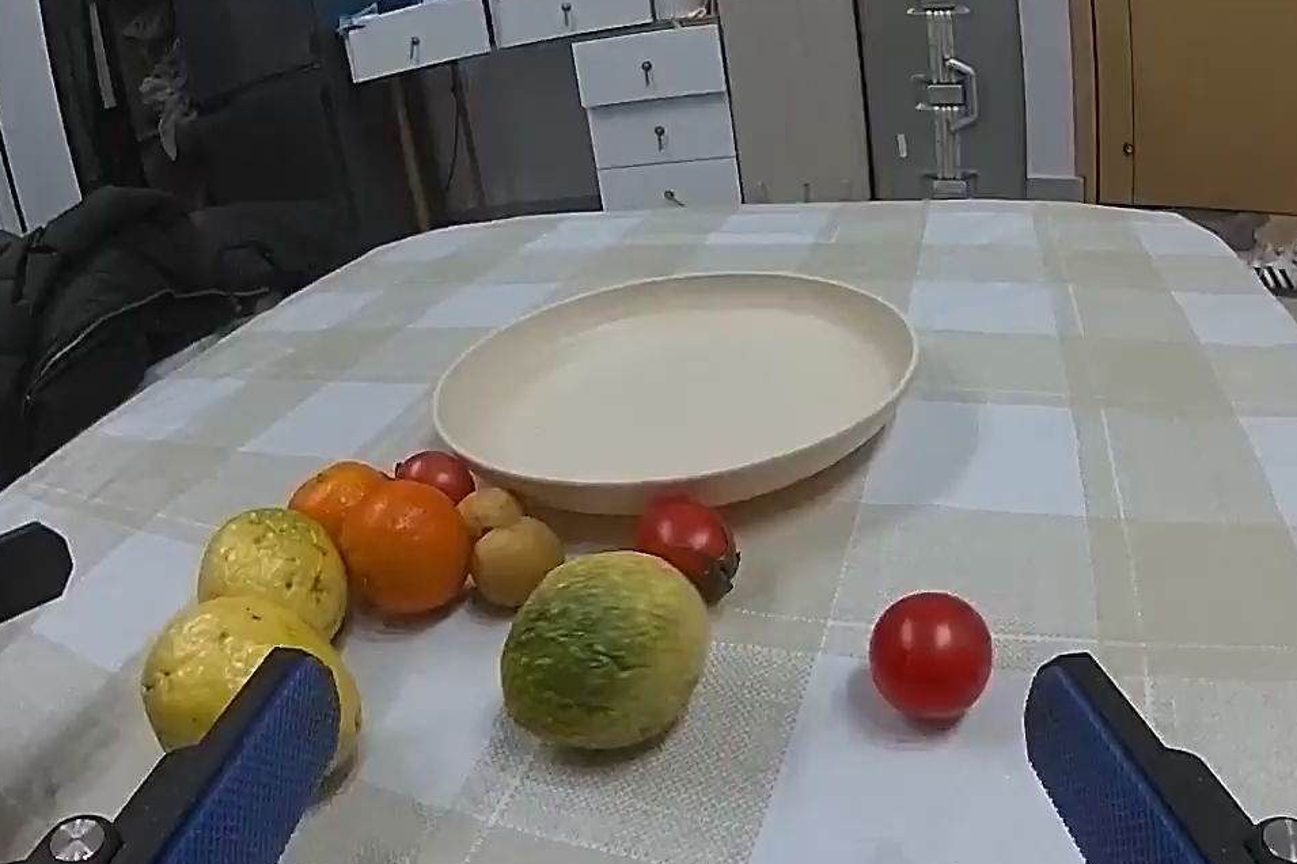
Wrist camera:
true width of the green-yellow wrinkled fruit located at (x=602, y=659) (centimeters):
4.4
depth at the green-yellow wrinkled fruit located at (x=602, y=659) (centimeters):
17.3
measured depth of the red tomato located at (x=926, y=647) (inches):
7.0
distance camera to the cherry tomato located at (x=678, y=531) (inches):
9.2
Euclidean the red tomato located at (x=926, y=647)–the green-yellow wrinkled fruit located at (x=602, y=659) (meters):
0.072
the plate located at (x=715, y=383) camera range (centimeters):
35.9
